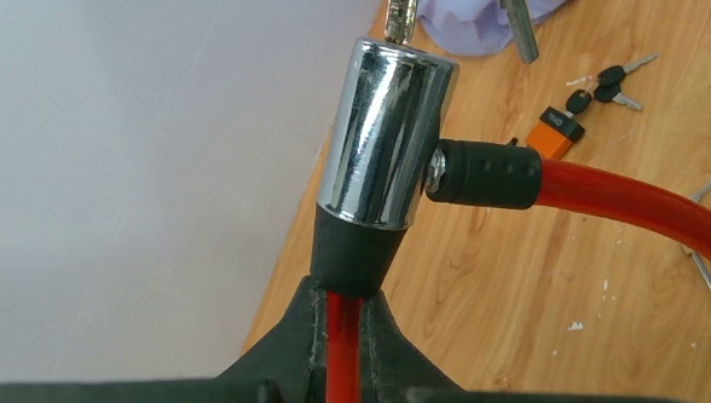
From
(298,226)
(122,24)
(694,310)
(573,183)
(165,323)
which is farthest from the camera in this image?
(298,226)

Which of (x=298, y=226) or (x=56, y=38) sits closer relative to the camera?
(x=56, y=38)

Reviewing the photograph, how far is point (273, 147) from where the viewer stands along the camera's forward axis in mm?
791

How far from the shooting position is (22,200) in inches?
23.06

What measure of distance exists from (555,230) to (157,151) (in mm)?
493

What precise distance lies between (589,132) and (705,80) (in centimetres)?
9.9

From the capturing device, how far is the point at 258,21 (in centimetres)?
76.3

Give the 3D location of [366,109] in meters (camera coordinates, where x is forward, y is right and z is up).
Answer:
(0.112, 0.002, 0.019)

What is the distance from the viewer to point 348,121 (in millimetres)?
115

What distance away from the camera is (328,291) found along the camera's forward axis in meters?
0.128

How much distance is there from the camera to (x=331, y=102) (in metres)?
0.855

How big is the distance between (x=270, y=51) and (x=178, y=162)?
0.710ft

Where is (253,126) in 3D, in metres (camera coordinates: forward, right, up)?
(0.766, -0.149, 0.108)

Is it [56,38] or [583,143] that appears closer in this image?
[583,143]

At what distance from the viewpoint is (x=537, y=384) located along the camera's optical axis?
0.436m

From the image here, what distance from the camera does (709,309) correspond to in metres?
0.370

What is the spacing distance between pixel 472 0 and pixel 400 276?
322 mm

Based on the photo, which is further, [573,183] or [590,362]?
[590,362]

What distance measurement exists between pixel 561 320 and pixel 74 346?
0.560 metres

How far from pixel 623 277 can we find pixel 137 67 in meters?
0.592

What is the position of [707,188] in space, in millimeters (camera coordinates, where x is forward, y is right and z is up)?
(405, 272, 10)

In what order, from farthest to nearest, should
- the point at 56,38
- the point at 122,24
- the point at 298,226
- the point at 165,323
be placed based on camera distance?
the point at 298,226
the point at 165,323
the point at 122,24
the point at 56,38

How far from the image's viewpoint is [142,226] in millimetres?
673
